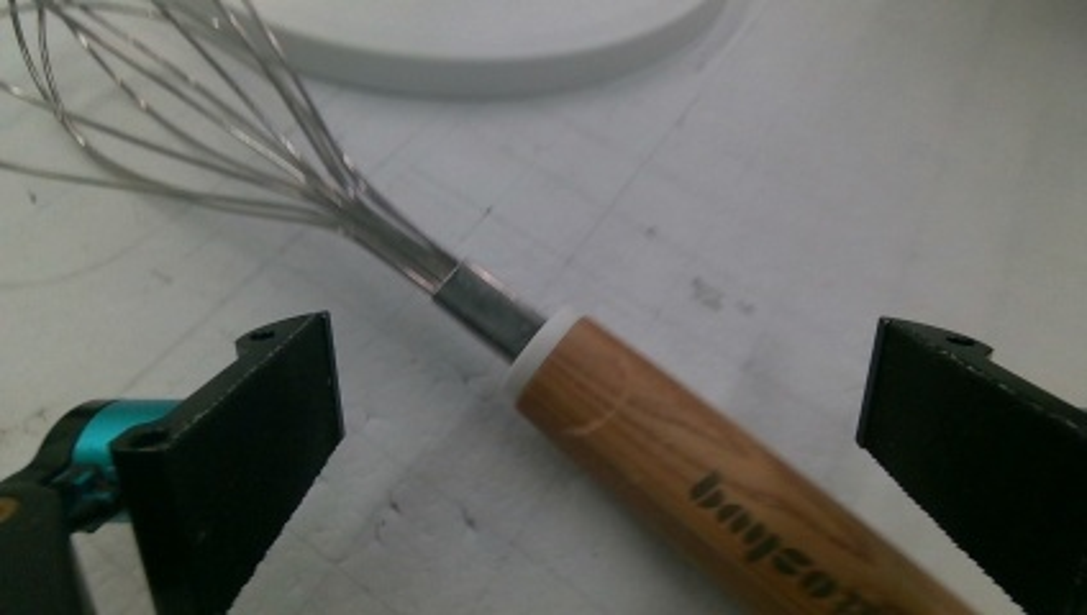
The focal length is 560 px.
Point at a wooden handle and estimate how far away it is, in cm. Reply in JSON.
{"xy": [780, 544], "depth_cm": 8.5}
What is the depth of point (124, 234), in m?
0.122
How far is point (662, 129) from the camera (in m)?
0.159
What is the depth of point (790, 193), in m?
0.152
